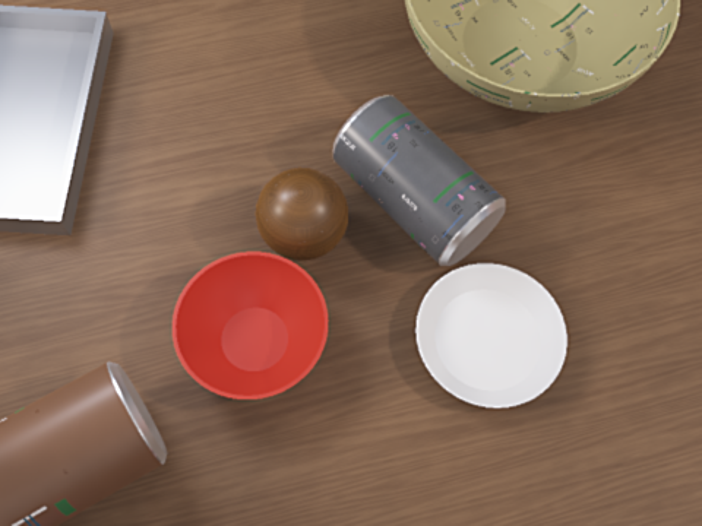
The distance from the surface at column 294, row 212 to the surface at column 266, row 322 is 86 millimeters.
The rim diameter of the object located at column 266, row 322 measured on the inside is 99 millimeters.
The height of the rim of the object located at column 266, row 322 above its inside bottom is 36 millimeters.
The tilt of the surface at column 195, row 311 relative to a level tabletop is 55°.
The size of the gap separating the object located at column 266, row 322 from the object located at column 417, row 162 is 78 millimeters.
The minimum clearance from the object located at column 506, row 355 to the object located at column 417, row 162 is 5 millimeters.
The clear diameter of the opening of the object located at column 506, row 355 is 103 millimeters.
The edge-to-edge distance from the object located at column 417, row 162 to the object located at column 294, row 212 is 16 millimeters.
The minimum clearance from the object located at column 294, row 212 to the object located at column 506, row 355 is 73 millimeters.
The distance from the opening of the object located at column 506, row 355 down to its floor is 14 millimeters.
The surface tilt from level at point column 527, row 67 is 0°.
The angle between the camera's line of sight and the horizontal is 67°.
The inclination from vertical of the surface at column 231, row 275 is 34°.
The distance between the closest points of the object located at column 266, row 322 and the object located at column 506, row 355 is 65 millimeters.
